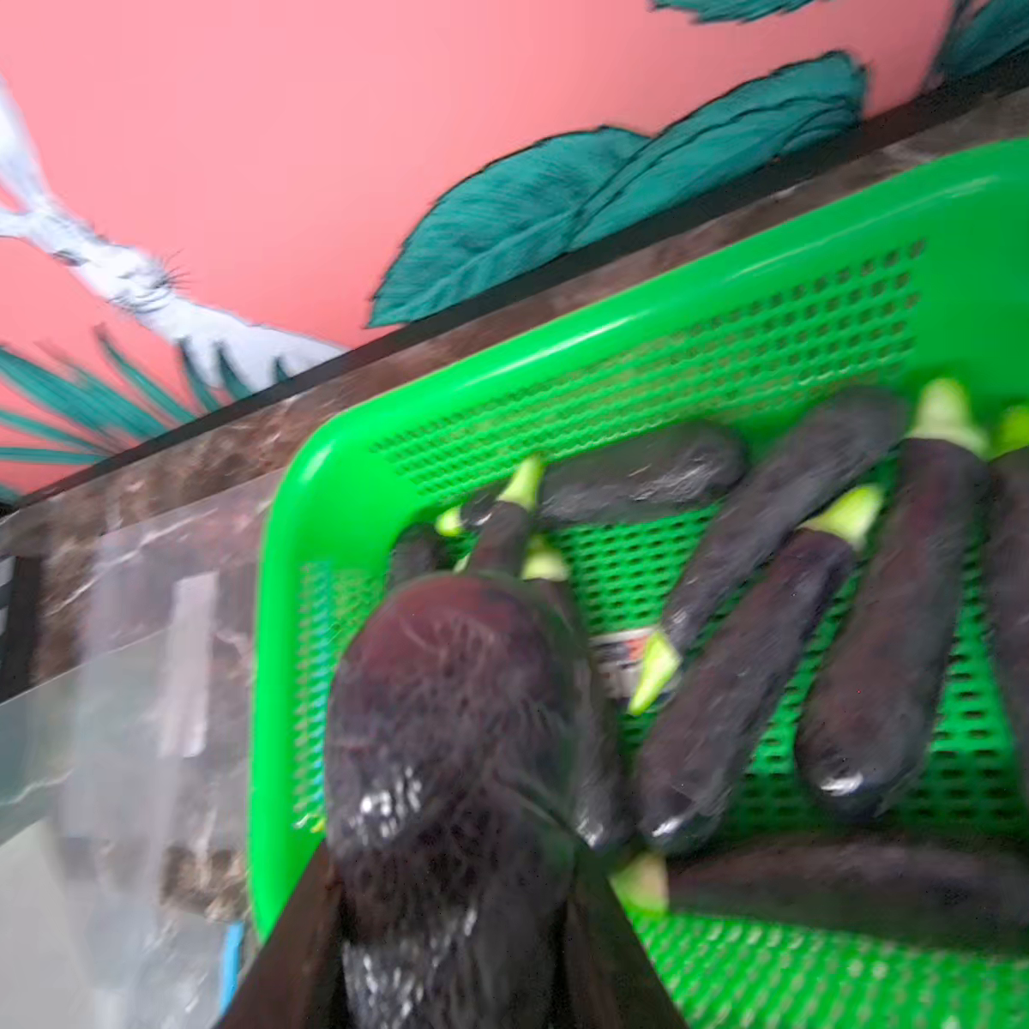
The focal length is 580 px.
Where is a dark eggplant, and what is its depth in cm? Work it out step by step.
Location: (876, 691)
Endpoints: (842, 821), (956, 382)
Size in the image = sqrt((956 - 842)**2 + (821 - 382)**2) = 454 px
Actual size ~ 16.6 cm
Distance from the camera = focal length * actual size / size in the image = 580 * 16.6 / 454 = 21.2 cm
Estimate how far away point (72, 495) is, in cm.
66.7
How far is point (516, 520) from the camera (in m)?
0.296
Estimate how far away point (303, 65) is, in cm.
29.2
